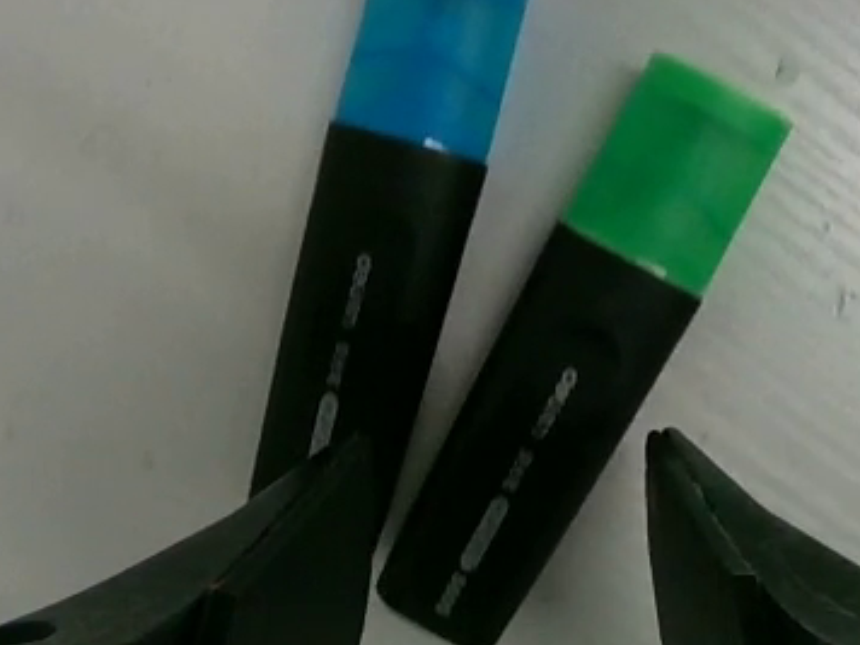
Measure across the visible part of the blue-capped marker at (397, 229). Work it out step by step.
Real size ≈ 2.5 cm
Opposite edges: (309, 208), (461, 245)
Size in the image = √((461 - 309)² + (245 - 208)²) = 156 px
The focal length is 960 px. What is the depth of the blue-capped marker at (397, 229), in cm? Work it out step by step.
Depth = focal length · real size / size in the image = 960 · 2.5 / 156 = 15.4 cm
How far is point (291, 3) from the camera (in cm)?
16.8
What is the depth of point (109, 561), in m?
0.177
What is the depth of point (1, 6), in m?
0.170
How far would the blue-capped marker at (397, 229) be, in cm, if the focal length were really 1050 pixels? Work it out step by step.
Depth = focal length · real size / size in the image = 1050 · 2.5 / 156 = 16.8 cm
